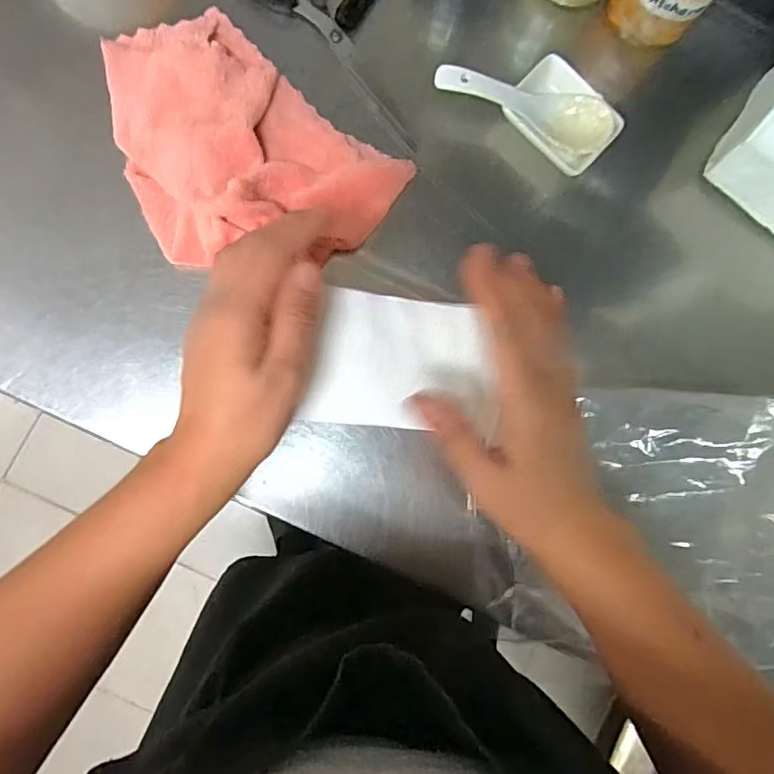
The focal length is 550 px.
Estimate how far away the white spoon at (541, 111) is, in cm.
40.3
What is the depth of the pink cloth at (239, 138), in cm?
38.2
